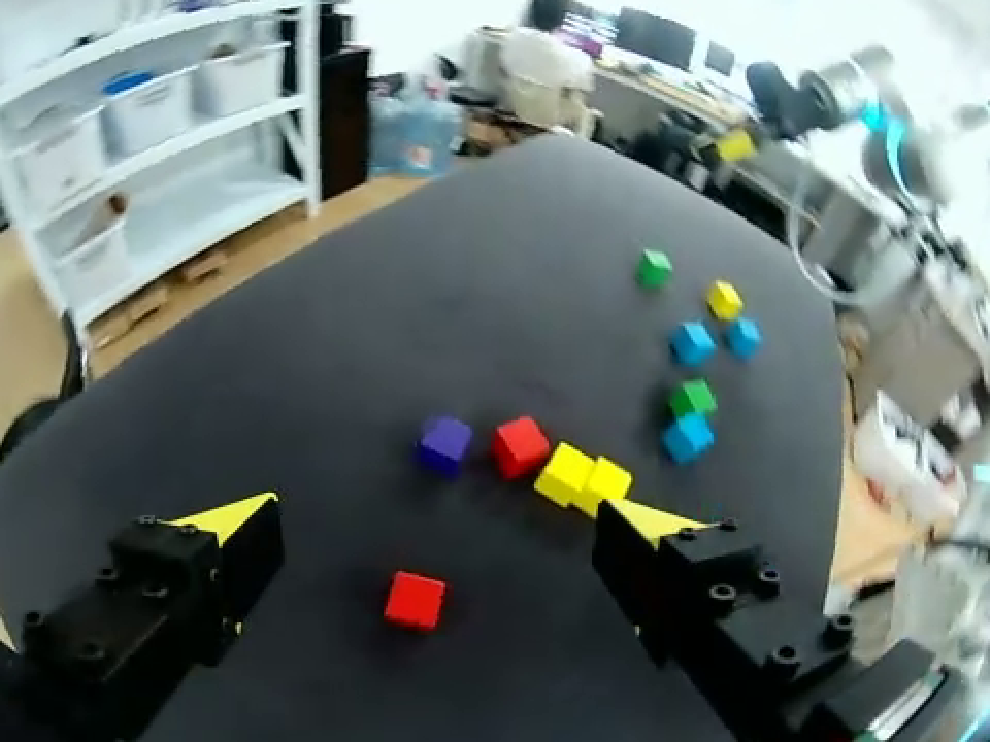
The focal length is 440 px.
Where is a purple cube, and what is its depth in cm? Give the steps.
Location: (442, 448)
Edge pixels: (432, 469), (455, 418)
Span in the image = √((455 - 432)² + (469 - 418)²) = 56 px
Real span ≈ 4.1 cm
Distance = focal length · real span / span in the image = 440 · 4.1 / 56 = 32.2 cm
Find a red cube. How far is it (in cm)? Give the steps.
Location: (520, 446)
Edge pixels: (510, 423), (531, 471)
Span in the image = √((531 - 510)² + (471 - 423)²) = 52 px
Real span ≈ 3.9 cm
Distance = focal length · real span / span in the image = 440 · 3.9 / 52 = 33.0 cm
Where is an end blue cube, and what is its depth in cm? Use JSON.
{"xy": [743, 334], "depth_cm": 41.7}
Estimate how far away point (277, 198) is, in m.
1.667
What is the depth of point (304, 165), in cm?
167.3
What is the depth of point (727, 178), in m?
2.114
